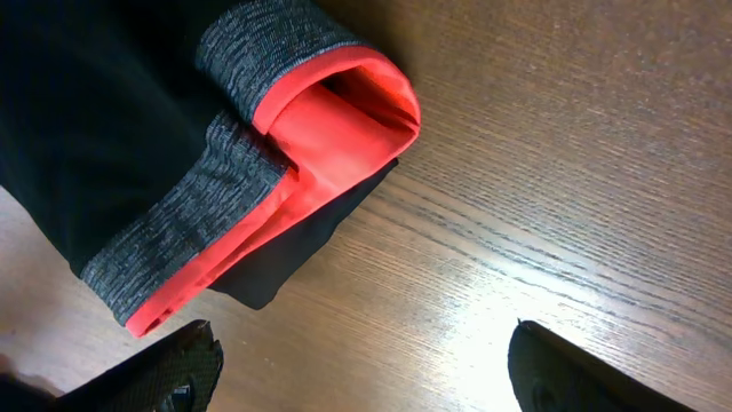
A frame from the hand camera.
- Could you estimate how far the grey waistband strip at 178,223 is from the fingertips of the gripper in cm? Roughly is fine.
- 10 cm from the fingertips.
